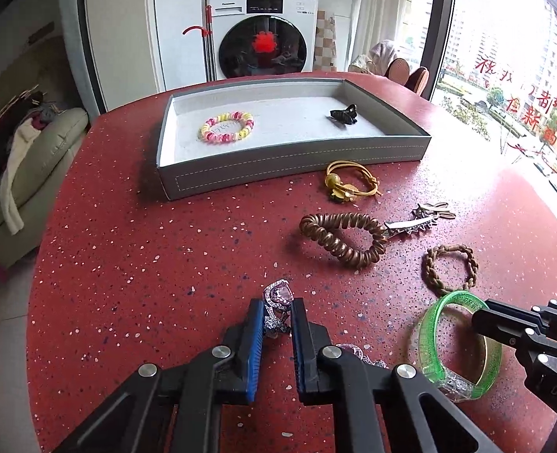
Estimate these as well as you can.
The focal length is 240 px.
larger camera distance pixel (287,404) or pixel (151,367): pixel (287,404)
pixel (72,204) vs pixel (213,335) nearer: pixel (213,335)
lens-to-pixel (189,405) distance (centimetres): 4.8
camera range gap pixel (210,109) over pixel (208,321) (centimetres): 19.2
